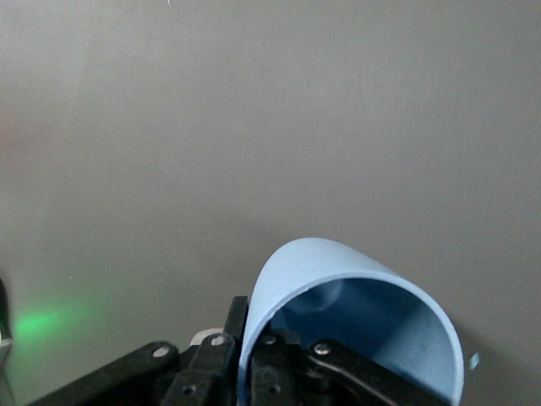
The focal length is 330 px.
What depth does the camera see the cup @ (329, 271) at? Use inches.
4.5 in
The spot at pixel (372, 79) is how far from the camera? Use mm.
228 mm
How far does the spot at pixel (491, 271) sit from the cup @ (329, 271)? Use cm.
12.7 cm
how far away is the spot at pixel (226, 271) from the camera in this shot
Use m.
0.284 m
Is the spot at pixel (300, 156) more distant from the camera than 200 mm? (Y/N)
Y
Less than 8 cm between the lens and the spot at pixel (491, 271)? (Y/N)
N
